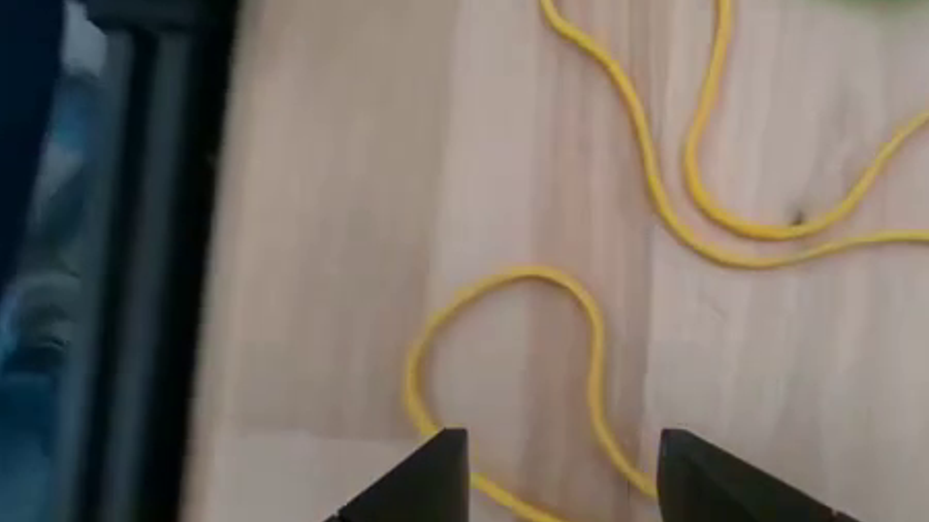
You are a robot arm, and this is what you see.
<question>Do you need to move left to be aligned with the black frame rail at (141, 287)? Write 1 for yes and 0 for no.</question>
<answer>1</answer>
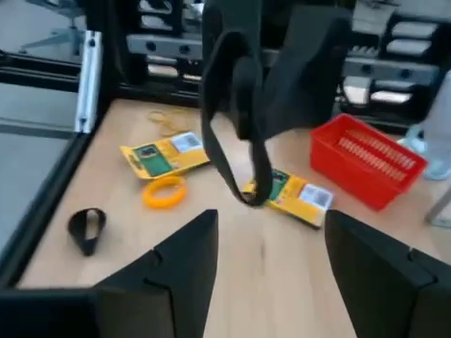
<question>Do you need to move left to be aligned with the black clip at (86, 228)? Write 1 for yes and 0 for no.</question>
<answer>1</answer>
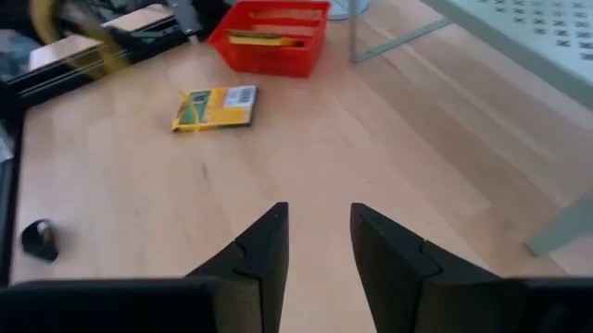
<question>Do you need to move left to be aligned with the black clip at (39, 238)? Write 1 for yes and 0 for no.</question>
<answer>1</answer>
